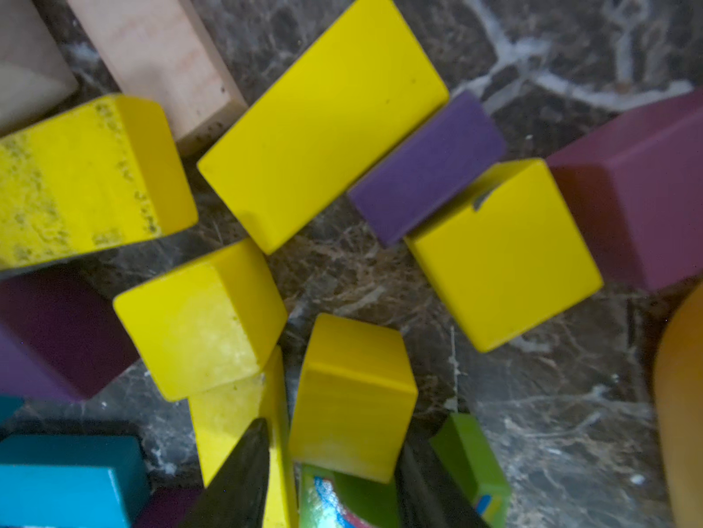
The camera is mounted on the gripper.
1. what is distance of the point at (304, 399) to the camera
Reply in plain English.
The photo places the point at (304, 399) at a depth of 8.0 centimetres.
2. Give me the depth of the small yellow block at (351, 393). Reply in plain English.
In camera coordinates, the small yellow block at (351, 393) has a depth of 7.9 centimetres.
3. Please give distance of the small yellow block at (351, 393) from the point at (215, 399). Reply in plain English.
The direct distance between the small yellow block at (351, 393) and the point at (215, 399) works out to 4.7 centimetres.
